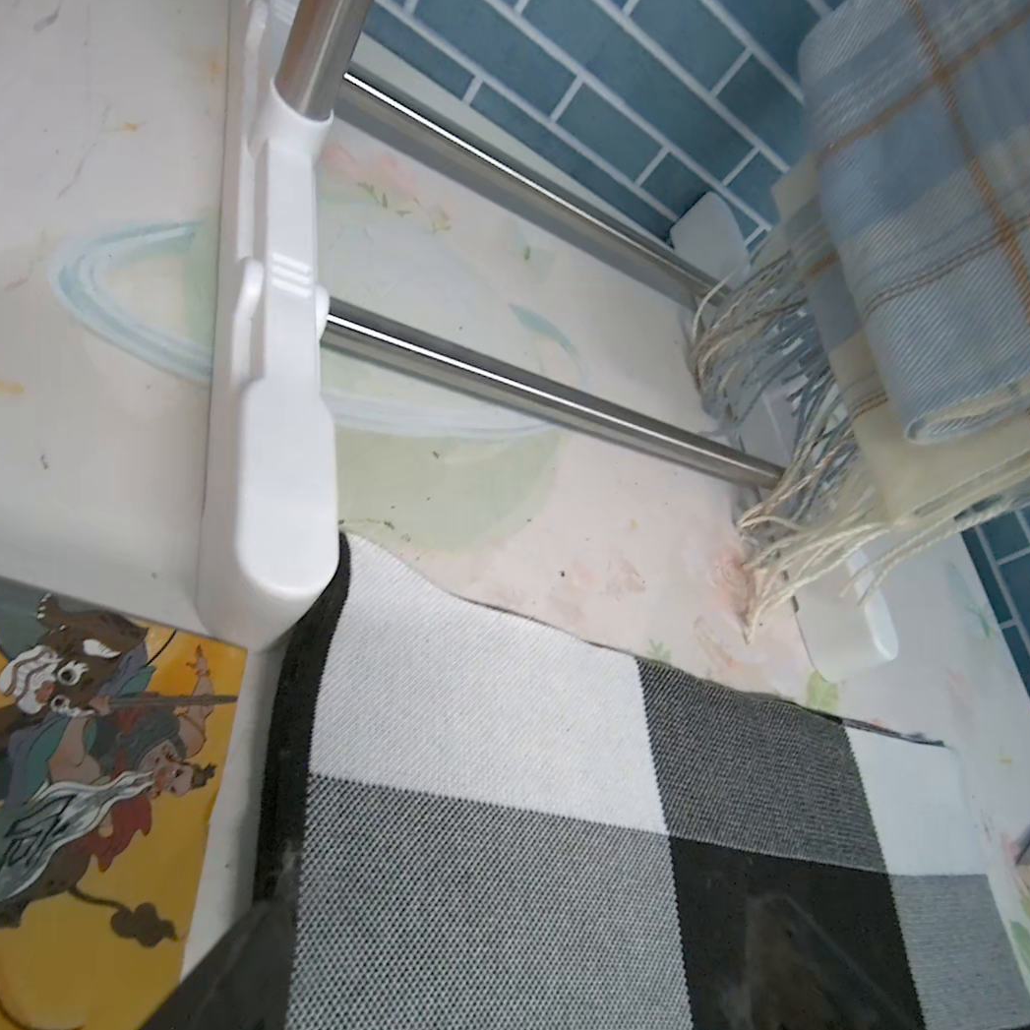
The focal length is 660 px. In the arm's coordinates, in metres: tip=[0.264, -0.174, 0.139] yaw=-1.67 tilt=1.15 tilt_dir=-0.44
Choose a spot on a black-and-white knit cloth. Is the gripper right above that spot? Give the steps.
Black-and-white knit cloth: pixel (594, 869)
Going straight down, the gripper lands at: (248, 946)
Offset right in the image ≈ 0.122 m
Offset up in the image ≈ 0.025 m
Image right, in the arm's axes = (cos(yaw), sin(yaw)) = (cos(-1.67), sin(-1.67)) = (-0.099, -0.995)
Image up, in the arm's axes = (-sin(yaw), cos(yaw)) = (0.995, -0.099)
Move = offset right × image right + offset up × image up = 0.122 × (-0.099, -0.995) + 0.025 × (0.995, -0.099) = (0.013, -0.124) m
Target = tip + move = (0.264, -0.174) + (0.013, -0.124) = (0.277, -0.298) m
Length of the move = √(0.013² + (-0.124)²) = 0.125 m
Lined up (within 0.02 m)? 0.125 ≥ 0.02, so no
